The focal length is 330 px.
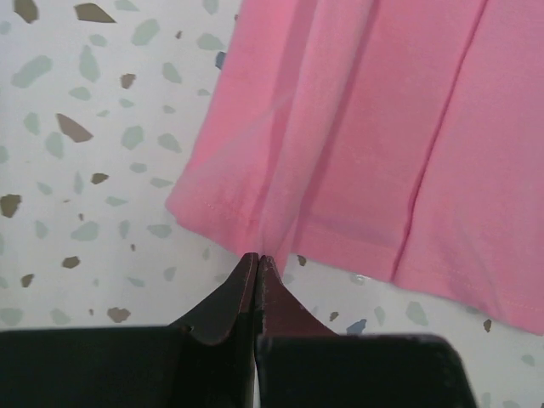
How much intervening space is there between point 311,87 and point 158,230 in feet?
0.449

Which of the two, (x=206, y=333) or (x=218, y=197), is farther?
(x=218, y=197)

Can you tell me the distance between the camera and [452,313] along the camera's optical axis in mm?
219

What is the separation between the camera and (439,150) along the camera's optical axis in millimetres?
204

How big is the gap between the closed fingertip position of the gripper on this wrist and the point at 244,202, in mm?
60

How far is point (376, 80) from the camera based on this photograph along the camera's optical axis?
0.197m

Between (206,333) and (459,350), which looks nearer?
(206,333)

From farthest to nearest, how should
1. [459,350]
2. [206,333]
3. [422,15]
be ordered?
[459,350], [422,15], [206,333]

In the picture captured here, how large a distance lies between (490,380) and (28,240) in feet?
1.106

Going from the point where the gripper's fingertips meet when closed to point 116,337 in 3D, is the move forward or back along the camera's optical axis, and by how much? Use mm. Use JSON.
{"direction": "back", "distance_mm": 115}

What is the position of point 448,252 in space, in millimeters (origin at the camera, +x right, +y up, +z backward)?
(109, -29, -209)

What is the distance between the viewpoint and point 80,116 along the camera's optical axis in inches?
8.60

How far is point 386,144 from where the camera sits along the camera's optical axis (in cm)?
20.3

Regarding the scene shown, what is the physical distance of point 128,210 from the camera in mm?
226

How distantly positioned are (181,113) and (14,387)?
0.202 metres

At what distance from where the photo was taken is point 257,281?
10.9cm

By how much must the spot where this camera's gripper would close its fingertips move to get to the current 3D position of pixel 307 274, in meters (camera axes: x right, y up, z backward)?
(0.028, -0.021, -0.075)

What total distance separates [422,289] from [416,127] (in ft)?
0.340

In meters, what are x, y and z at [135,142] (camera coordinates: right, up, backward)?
(-0.094, 0.043, -0.218)

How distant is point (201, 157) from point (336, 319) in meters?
0.140

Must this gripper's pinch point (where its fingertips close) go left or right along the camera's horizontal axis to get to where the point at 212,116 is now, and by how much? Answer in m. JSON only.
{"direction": "left", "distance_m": 0.032}

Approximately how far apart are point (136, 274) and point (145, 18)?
16.9 centimetres

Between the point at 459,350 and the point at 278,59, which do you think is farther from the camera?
the point at 459,350

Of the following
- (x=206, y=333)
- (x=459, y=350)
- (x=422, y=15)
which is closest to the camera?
(x=206, y=333)

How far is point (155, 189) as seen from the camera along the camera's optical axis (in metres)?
0.222

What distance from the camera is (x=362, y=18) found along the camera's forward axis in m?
0.187

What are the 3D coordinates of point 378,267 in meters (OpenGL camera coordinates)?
(0.066, -0.040, -0.217)
